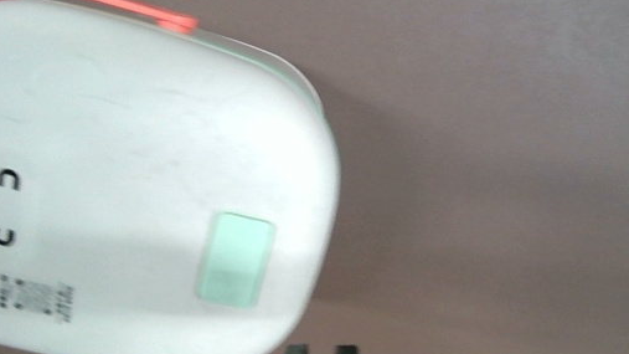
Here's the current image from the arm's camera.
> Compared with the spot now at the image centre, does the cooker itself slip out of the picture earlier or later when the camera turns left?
later
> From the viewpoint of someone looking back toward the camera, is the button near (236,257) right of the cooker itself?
no
